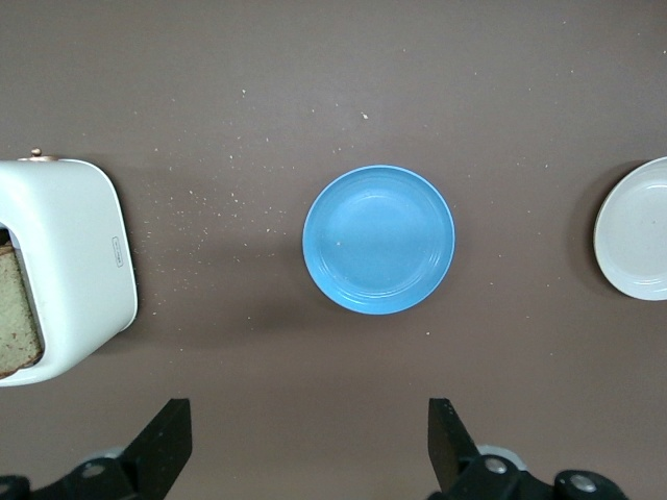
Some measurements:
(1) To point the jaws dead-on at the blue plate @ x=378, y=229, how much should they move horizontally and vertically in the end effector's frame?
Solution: For the TCP to aim directly at the blue plate, the required in-plane correction is 65 millimeters right and 62 millimeters up.
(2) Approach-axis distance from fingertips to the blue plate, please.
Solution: The along-axis distance from the fingertips to the blue plate works out to 381 millimeters.
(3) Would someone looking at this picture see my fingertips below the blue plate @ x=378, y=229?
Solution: Yes.
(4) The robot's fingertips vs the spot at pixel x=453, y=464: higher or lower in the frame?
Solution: In the frame, the robot's fingertips appear higher than the spot at pixel x=453, y=464.
